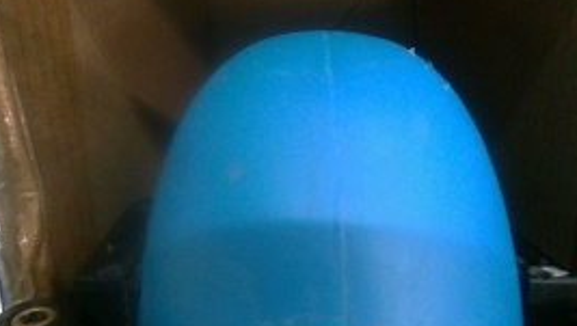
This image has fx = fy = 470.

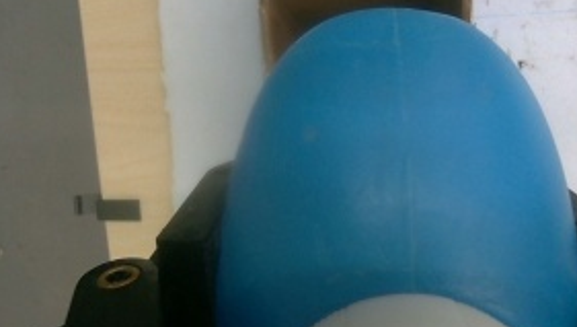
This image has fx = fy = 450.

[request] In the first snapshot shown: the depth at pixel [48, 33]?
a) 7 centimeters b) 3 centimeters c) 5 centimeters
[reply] a) 7 centimeters
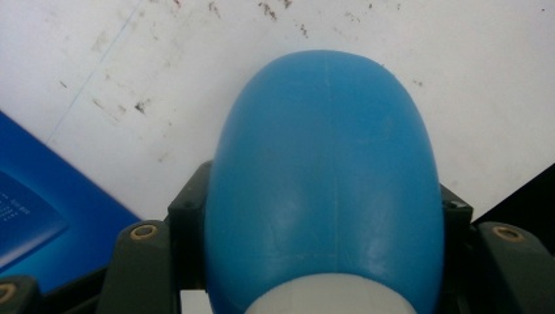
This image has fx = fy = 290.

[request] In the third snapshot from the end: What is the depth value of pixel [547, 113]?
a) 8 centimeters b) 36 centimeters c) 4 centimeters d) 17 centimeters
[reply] a) 8 centimeters
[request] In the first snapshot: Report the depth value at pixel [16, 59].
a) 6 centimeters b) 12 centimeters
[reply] a) 6 centimeters
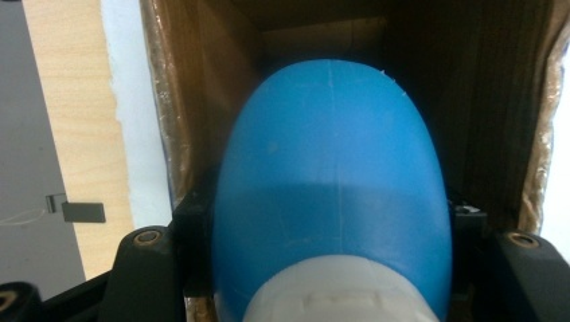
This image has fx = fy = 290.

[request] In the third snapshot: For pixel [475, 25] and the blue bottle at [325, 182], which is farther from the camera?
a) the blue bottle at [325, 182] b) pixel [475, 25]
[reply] b) pixel [475, 25]
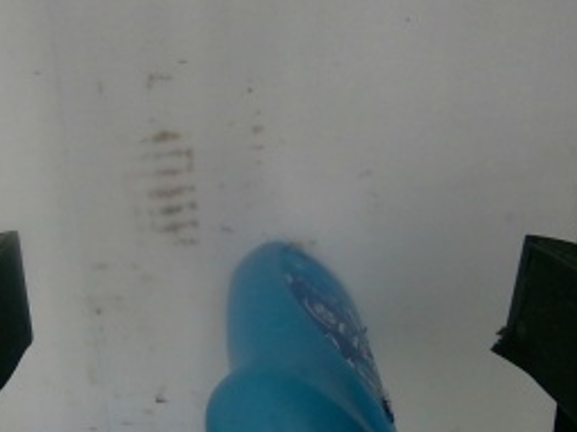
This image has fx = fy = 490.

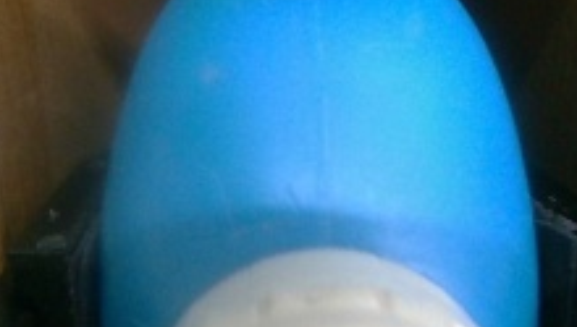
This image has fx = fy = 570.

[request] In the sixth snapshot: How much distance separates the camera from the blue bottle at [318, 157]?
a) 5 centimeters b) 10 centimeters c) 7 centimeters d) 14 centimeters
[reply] c) 7 centimeters
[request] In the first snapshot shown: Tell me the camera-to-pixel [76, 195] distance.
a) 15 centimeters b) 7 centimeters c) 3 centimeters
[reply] b) 7 centimeters
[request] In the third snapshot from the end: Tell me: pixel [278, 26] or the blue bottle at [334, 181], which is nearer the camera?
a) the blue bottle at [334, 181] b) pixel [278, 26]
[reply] a) the blue bottle at [334, 181]
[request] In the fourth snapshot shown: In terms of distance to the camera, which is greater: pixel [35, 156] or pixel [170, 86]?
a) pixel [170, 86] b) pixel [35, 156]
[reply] b) pixel [35, 156]
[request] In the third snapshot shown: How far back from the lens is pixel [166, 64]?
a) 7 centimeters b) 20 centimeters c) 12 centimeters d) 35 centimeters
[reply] b) 20 centimeters
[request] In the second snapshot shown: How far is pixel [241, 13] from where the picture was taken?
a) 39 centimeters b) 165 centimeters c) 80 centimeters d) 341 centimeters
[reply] a) 39 centimeters
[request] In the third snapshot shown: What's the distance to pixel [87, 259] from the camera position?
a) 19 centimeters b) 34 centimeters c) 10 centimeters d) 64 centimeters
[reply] a) 19 centimeters
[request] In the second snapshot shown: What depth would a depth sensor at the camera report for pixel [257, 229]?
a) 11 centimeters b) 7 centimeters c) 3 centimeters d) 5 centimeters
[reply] b) 7 centimeters
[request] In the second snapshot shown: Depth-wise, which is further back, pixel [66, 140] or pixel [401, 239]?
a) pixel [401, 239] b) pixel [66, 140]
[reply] b) pixel [66, 140]
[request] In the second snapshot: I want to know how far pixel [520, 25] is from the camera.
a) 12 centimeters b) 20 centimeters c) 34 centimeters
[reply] c) 34 centimeters
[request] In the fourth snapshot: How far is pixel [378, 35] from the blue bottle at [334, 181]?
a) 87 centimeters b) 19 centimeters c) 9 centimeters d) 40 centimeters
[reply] b) 19 centimeters
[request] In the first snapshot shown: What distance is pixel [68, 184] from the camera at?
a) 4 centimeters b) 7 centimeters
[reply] b) 7 centimeters
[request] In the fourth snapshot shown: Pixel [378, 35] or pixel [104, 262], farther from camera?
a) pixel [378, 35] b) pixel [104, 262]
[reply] b) pixel [104, 262]
